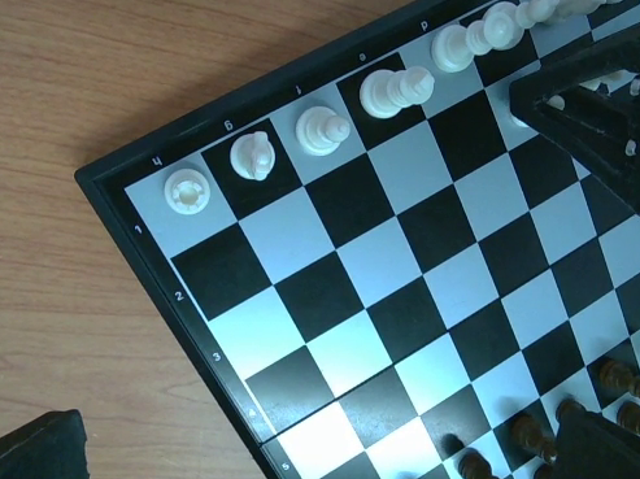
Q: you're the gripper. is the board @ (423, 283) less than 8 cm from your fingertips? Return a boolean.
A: False
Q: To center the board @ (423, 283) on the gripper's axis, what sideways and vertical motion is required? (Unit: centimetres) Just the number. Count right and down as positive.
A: 4.8, 3.9
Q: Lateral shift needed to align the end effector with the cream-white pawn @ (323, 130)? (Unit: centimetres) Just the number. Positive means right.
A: 0.1
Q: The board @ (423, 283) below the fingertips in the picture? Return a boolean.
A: False
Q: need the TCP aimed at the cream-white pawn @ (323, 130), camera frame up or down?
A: up
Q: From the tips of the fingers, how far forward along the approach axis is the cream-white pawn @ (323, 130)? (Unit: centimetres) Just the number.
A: 12.2
